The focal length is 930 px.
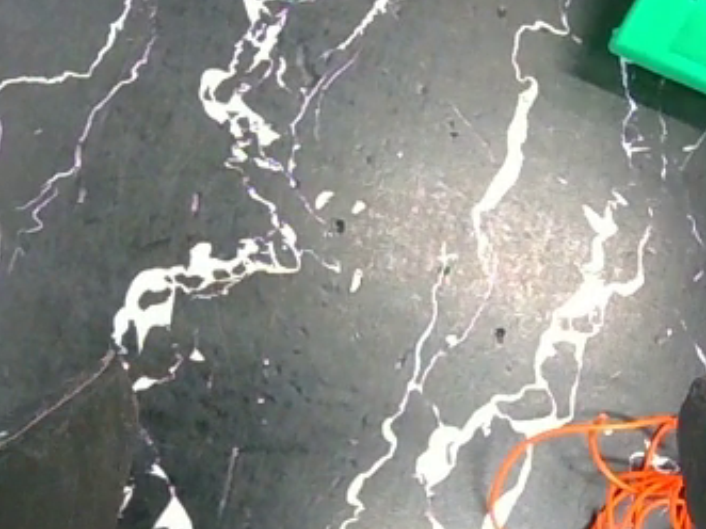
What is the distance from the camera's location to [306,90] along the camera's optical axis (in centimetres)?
30.7

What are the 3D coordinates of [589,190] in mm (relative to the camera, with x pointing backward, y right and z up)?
(-309, 81, 25)

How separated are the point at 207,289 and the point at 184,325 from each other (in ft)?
0.04

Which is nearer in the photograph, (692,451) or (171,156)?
(692,451)

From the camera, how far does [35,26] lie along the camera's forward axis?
30.4 cm

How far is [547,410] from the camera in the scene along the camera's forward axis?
0.30 m

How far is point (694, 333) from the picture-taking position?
30.8cm

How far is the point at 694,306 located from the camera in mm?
309

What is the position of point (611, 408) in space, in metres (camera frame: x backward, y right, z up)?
(-0.305, 0.087, -0.048)

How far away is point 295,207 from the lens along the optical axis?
0.30 meters

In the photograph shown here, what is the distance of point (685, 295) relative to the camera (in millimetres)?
309

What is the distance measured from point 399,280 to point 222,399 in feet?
0.23

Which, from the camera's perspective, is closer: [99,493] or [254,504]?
[99,493]

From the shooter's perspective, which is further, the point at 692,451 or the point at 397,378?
the point at 397,378

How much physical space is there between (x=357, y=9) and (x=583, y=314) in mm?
127

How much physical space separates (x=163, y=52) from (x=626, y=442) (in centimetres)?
20.0

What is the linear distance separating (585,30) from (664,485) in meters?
0.16

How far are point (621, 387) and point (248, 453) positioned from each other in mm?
126

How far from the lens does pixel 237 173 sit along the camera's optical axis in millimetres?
304

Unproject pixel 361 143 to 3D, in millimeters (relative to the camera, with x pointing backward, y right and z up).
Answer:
(-306, 3, 40)

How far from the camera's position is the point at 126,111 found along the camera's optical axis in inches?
11.95
